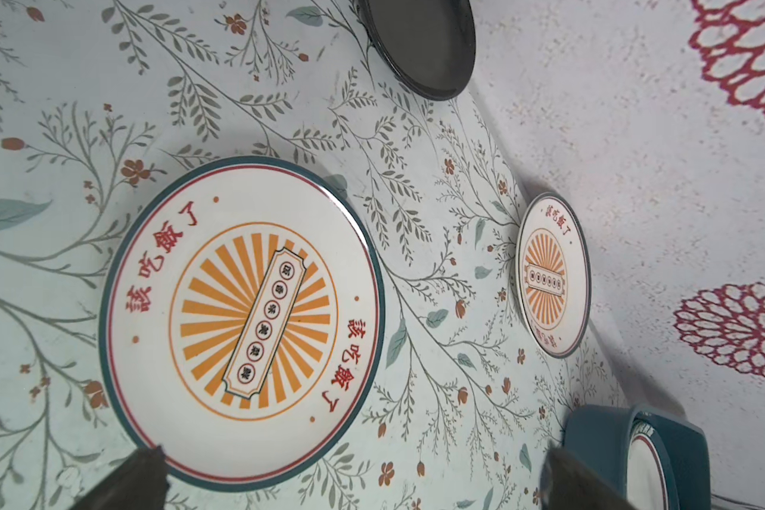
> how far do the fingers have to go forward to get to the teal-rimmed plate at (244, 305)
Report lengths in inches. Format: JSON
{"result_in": 5.5}
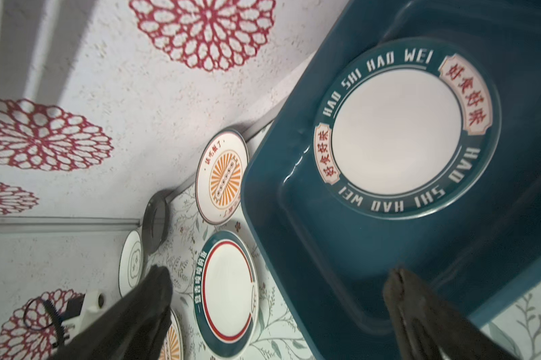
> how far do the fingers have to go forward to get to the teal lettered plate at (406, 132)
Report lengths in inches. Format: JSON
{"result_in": 6.3}
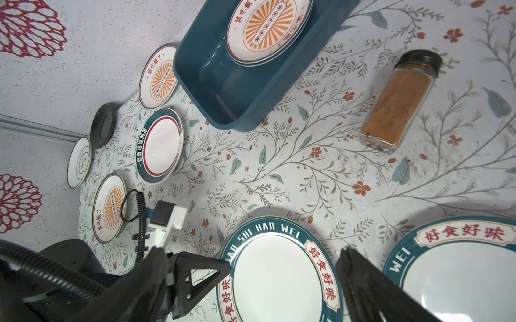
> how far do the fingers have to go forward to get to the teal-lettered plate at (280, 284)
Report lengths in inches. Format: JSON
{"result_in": 3.8}
